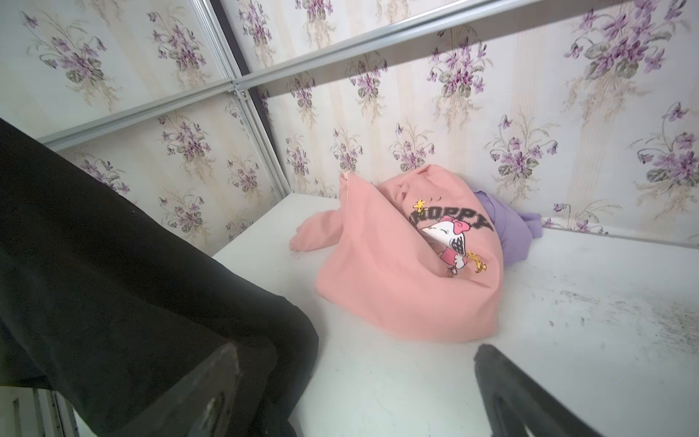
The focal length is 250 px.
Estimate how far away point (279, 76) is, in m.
0.661
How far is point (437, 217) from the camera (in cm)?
44.0
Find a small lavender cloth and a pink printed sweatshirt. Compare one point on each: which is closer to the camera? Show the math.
Small lavender cloth: at (506, 234), depth ~ 44.0 cm
Pink printed sweatshirt: at (397, 295), depth ~ 37.9 cm
Comparison: 37.9 < 44.0
Closer to the camera: pink printed sweatshirt
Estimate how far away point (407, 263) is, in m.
0.379
